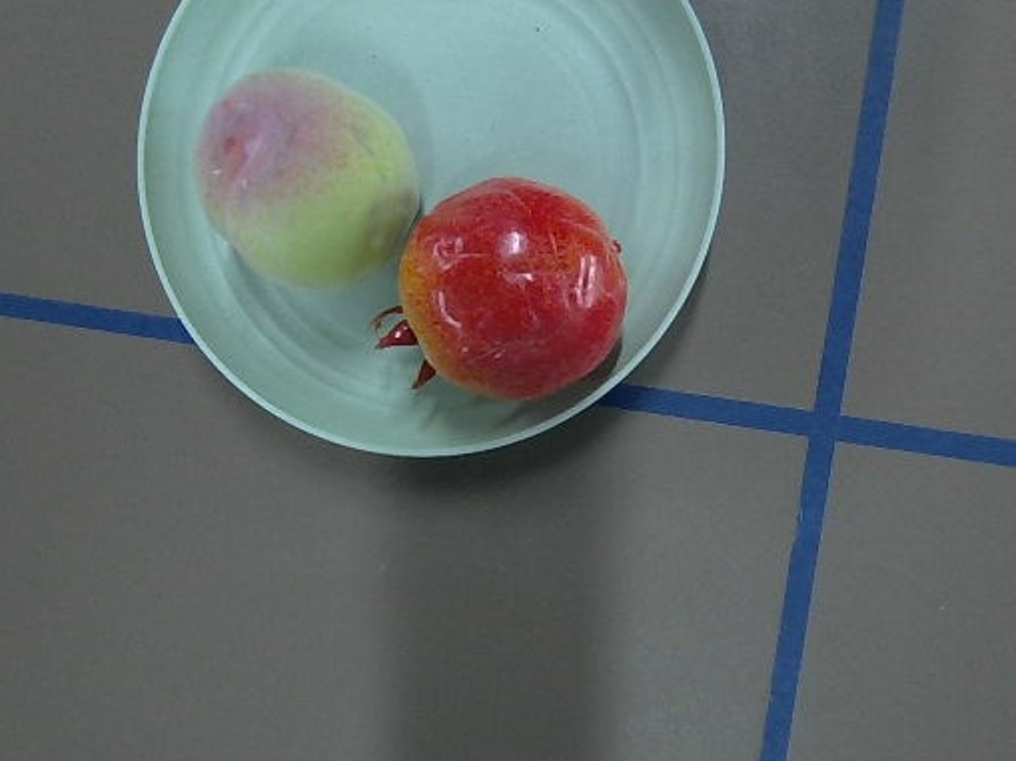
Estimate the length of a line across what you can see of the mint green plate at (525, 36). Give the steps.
Real span ≈ 22.7 cm
Opposite edges: (138, 180), (721, 180)
Span in the image = 721 - 138 = 583 px
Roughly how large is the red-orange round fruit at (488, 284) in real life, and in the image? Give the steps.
Real span ≈ 7.8 cm
Opposite edges: (400, 269), (625, 308)
Span in the image = sqrt((625 - 400)^2 + (308 - 269)^2) = 228 px
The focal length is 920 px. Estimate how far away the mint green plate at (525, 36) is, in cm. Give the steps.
Depth = focal length * real span / span in the image = 920 * 22.7 / 583 = 35.8 cm
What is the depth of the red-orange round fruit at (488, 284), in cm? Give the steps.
Depth = focal length * real span / span in the image = 920 * 7.8 / 228 = 31.5 cm
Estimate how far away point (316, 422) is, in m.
0.36
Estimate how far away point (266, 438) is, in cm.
39.1
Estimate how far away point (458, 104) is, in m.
0.37
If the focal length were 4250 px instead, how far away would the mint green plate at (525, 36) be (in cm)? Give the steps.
Depth = focal length * real span / span in the image = 4250 * 22.7 / 583 = 165.5 cm
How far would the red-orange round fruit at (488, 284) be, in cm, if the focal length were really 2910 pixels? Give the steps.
Depth = focal length * real span / span in the image = 2910 * 7.8 / 228 = 99.6 cm
